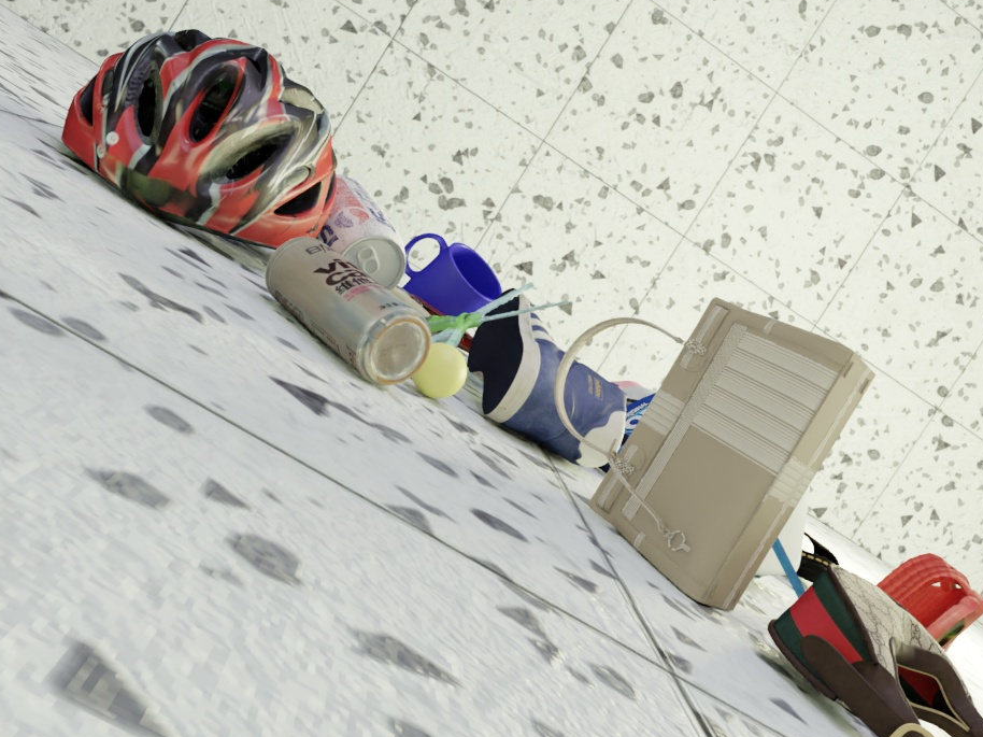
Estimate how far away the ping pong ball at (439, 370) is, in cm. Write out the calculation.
Edges: (456, 346), (427, 396)
Real span ≈ 4.1 cm
Span in pixels = √((456 − 427)² + (396 − 346)²) = 58 px
Focal length ≈ 990 px
Depth = focal length × real span ÷ span in pixels = 990 × 4.1 ÷ 58 = 70.0 cm
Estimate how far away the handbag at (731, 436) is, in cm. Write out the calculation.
Edges: (808, 330), (656, 569)
Real span ≈ 19.0 cm
Span in pixels = √((808 − 656)² + (569 − 330)²) = 283 px
Depth = focal length × real span ÷ span in pixels = 990 × 19.0 ÷ 283 = 66.5 cm
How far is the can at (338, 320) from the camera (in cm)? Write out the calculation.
Edges: (268, 259), (423, 362)
Real span ≈ 12.4 cm
Span in pixels = √((423 − 268)² + (362 − 259)²) = 186 px
Depth = focal length × real span ÷ span in pixels = 990 × 12.4 ÷ 186 = 66.0 cm
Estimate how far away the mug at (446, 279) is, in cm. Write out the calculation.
Edges: (402, 288), (501, 288)
Real span ≈ 10.7 cm
Span in pixels = 501 − 402 = 99 px
Depth = focal length × real span ÷ span in pixels = 990 × 10.7 ÷ 99 = 107.0 cm
